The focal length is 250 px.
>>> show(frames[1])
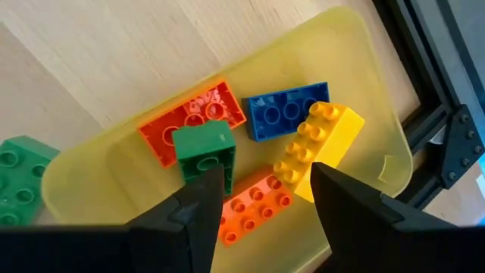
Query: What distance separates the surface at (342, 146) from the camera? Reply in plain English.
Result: From the lens, the surface at (342, 146) is about 0.162 m away.
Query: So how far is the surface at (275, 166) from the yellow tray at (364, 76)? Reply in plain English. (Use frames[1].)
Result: A string stretched from the surface at (275, 166) to the yellow tray at (364, 76) would measure 0.085 m.
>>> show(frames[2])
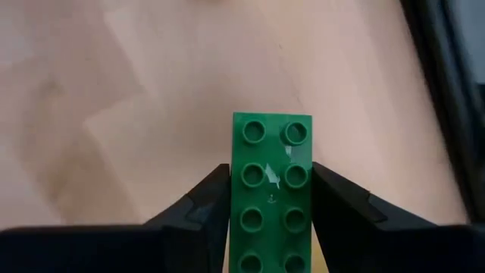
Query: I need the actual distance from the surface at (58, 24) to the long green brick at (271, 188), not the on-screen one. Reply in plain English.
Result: Straight-line distance, the surface at (58, 24) to the long green brick at (271, 188): 0.164 m.
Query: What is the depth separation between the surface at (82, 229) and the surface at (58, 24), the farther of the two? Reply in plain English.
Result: The depth gap between the surface at (82, 229) and the farther surface at (58, 24) is 0.116 m.
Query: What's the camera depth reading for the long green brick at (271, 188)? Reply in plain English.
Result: The image puts the long green brick at (271, 188) at a depth of 0.093 m.
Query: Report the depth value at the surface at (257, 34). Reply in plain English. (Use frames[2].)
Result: Looking through the camera, the surface at (257, 34) is about 0.168 m away.
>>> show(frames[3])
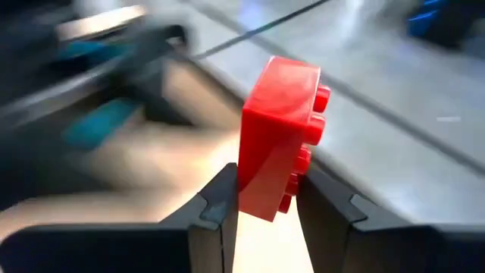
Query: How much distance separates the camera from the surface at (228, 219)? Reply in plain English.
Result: The z-distance from the camera to the surface at (228, 219) is 0.072 m.
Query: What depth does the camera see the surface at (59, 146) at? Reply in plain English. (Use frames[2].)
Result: The surface at (59, 146) sits 0.163 m from the camera.
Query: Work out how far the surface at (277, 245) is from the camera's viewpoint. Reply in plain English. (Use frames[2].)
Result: The surface at (277, 245) is at a depth of 0.091 m.
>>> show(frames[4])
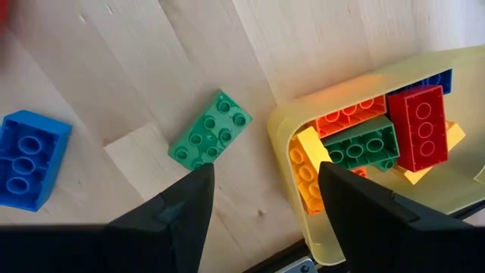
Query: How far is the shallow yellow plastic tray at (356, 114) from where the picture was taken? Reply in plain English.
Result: Along the camera's viewing axis, the shallow yellow plastic tray at (356, 114) is 0.212 m out.
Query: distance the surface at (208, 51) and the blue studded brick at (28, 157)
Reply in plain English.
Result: The blue studded brick at (28, 157) lies at a distance from the surface at (208, 51) of about 0.145 m.
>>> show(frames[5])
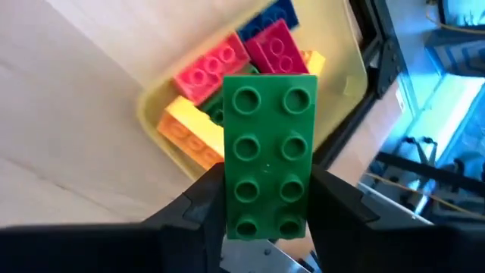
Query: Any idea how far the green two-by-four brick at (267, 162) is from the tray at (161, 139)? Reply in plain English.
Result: Measured in 3D, the distance from the green two-by-four brick at (267, 162) to the tray at (161, 139) is 0.150 m.
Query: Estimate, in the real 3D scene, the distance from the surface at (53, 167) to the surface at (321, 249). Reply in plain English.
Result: The distance of the surface at (53, 167) from the surface at (321, 249) is about 0.189 m.
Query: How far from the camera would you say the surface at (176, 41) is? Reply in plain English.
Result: Measured from the camera, the surface at (176, 41) is 0.202 m away.
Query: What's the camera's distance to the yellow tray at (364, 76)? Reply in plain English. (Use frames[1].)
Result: The yellow tray at (364, 76) appears at a camera distance of 0.161 m.
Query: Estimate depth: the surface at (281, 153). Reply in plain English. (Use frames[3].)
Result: From the lens, the surface at (281, 153) is about 0.082 m away.
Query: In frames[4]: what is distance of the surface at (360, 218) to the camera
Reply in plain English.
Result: Measured from the camera, the surface at (360, 218) is 0.075 m away.
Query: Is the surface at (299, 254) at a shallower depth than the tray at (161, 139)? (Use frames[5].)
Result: No
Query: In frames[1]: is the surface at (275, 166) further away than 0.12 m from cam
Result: Yes
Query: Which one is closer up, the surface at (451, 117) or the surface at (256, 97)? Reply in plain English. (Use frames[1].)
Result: Of the surface at (451, 117) and the surface at (256, 97), the one in front from the camera's view is the surface at (256, 97).
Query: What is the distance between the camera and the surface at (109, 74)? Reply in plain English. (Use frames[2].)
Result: The image puts the surface at (109, 74) at a depth of 0.160 m.
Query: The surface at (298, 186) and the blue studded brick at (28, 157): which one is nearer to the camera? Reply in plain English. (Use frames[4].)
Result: Weighing the surface at (298, 186) against the blue studded brick at (28, 157) for camera distance, the nearer is the blue studded brick at (28, 157).
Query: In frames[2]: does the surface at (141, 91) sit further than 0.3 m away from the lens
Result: No
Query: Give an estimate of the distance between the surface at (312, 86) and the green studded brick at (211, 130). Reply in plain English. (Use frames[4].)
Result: distance from the surface at (312, 86) to the green studded brick at (211, 130) is roughly 0.098 m
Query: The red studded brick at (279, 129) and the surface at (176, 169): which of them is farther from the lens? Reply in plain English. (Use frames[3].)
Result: Ranking the red studded brick at (279, 129) and the surface at (176, 169) by depth, the farther comes out as the surface at (176, 169).
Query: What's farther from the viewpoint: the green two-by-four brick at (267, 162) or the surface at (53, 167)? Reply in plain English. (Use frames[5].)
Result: Comparing the green two-by-four brick at (267, 162) with the surface at (53, 167), the object at greater depth is the surface at (53, 167).
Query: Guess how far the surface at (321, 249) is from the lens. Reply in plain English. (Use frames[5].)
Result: The distance from the camera to the surface at (321, 249) is 0.086 m.
